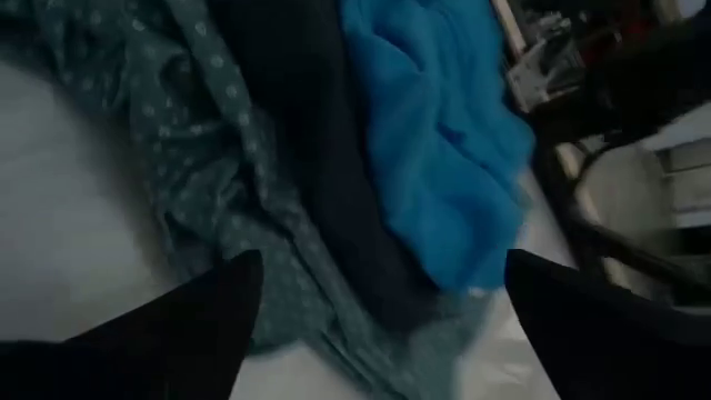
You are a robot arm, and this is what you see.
Input: Looking at the wrist feed, should the fingers be moved up or down to point at the grey garment seen at x=137, y=57?
Output: up
Input: How far is the grey garment seen at x=137, y=57 in front of your fingers, counting only the gripper's forward direction?
Output: about 0.051 m
Input: What side-to-side motion aligns the claw with the grey garment seen at x=137, y=57?
Output: 0.096 m to the left
